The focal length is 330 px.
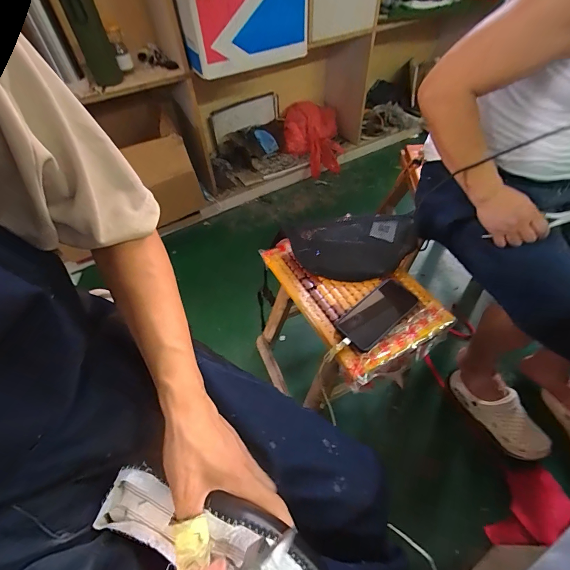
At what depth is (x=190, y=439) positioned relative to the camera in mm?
315

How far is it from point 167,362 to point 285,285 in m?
0.400

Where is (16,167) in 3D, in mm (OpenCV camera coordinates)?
(-204, -89, 245)

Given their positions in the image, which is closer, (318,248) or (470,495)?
(318,248)

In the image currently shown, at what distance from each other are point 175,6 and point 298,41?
39.9 cm

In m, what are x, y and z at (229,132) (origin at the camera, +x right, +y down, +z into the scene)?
(-0.263, -0.720, 1.518)

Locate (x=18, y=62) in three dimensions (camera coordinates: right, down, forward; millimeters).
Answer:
(-192, -160, 229)

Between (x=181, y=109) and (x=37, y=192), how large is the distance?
1205 mm

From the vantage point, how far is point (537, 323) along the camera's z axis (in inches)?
26.23

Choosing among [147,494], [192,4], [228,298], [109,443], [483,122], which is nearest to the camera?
[147,494]

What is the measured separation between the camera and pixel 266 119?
1604 mm

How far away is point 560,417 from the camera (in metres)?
0.897

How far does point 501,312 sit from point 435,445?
46.1 cm

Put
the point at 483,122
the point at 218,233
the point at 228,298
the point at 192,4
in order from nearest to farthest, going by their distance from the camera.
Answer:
the point at 483,122 → the point at 192,4 → the point at 228,298 → the point at 218,233

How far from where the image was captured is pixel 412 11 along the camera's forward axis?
1.273 meters

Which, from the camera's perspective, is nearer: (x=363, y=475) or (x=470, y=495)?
(x=363, y=475)

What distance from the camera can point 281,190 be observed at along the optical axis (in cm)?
157.5

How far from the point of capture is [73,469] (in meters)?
0.347

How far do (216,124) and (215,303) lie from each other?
2.855ft

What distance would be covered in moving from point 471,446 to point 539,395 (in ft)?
0.851

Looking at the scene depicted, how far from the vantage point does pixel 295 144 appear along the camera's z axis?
156.3 centimetres

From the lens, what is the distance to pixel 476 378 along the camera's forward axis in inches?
36.93

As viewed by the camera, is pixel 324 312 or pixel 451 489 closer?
pixel 324 312
